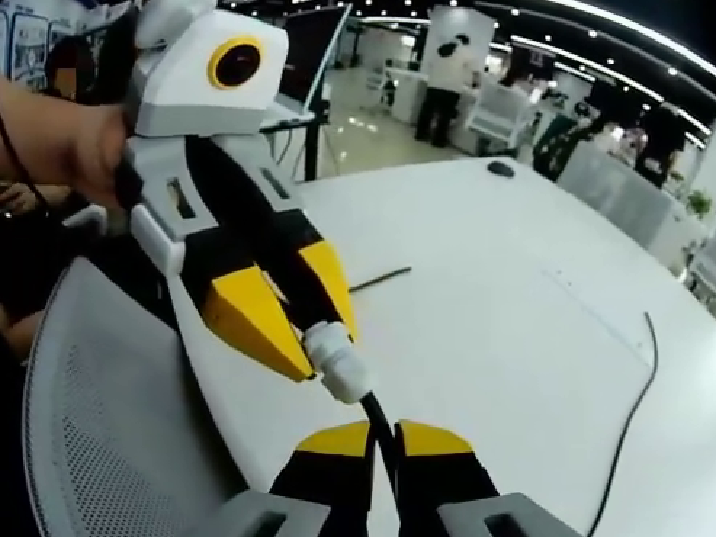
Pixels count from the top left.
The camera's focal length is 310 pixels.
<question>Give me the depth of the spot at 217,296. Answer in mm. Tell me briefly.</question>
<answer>The distance between the lens and the spot at 217,296 is 100 millimeters.</answer>
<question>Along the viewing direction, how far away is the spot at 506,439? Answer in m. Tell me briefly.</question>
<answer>Seen from the camera, the spot at 506,439 lies at a depth of 0.267 meters.</answer>
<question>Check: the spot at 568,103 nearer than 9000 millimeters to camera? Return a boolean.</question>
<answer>true</answer>
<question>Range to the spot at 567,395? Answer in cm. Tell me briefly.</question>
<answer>The spot at 567,395 has a depth from the camera of 30.9 centimeters.</answer>
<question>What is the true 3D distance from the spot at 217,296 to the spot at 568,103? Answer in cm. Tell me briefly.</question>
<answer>A string stretched from the spot at 217,296 to the spot at 568,103 would measure 618.9 centimeters.</answer>
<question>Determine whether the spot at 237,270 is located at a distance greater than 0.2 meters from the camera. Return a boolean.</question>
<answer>false</answer>
